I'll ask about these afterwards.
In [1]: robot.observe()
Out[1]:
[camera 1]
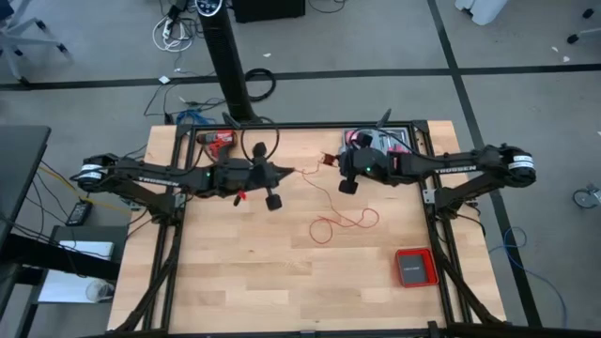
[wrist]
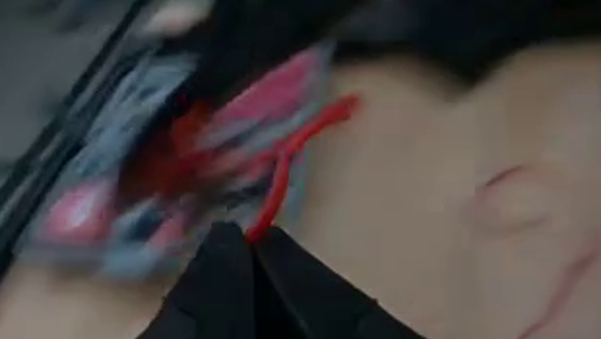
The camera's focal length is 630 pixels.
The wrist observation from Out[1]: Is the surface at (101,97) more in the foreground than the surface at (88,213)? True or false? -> False.
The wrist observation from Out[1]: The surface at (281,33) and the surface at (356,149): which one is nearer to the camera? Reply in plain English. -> The nearer one is the surface at (281,33).
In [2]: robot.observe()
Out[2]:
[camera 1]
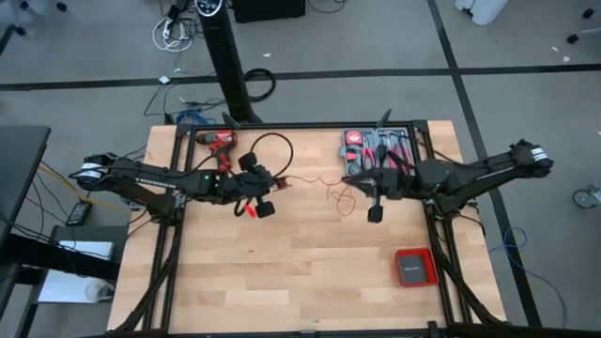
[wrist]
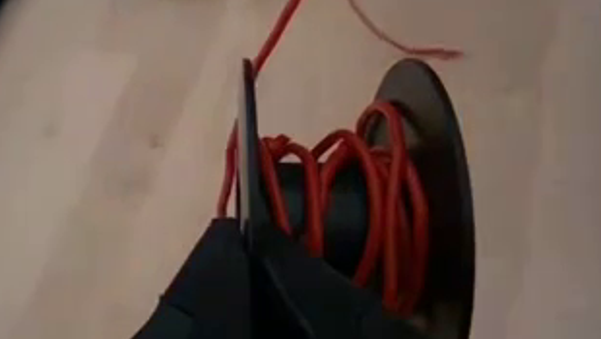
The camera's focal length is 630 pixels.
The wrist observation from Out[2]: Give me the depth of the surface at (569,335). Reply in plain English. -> 9.9 inches or so.
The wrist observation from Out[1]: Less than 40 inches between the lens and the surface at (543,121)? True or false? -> True.
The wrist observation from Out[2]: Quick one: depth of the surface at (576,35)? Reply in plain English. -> Depth: 12.3 inches.
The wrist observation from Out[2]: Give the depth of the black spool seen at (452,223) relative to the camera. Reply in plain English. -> 4.9 inches or so.
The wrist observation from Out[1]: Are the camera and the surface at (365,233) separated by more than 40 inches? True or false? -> False.
